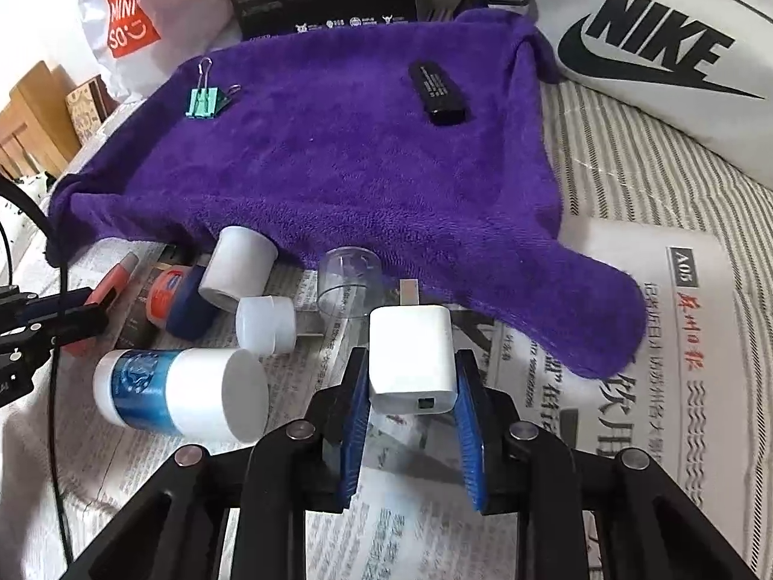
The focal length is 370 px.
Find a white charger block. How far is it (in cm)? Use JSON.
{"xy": [409, 351], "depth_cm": 10.8}
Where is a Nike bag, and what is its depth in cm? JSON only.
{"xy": [674, 3], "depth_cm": 13.3}
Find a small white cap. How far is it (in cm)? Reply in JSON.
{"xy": [265, 318], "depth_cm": 13.2}
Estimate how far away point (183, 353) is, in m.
0.116
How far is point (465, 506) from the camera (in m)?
0.105
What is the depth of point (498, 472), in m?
0.065
